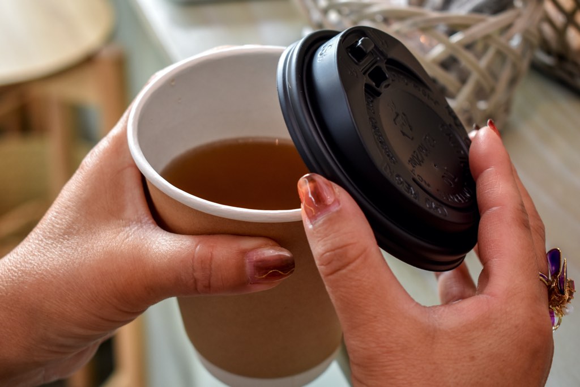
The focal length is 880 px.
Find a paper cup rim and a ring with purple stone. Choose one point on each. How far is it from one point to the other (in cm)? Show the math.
Paper cup rim: pixel (174, 190), depth: about 29.2 cm
Ring with purple stone: pixel (558, 287), depth: about 32.0 cm
Gap in the image plane: about 14.1 cm
Depth gap = 32.0 - 29.2 = 2.8 cm
Total distance = sqrt(gap in the image plane^2 + depth gap^2) = sqrt(14.1^2 + 2.8^2) = 14.4 cm
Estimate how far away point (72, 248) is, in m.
0.338
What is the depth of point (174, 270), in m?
0.305
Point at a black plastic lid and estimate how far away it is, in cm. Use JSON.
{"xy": [383, 141], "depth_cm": 29.5}
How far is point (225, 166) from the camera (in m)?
0.390
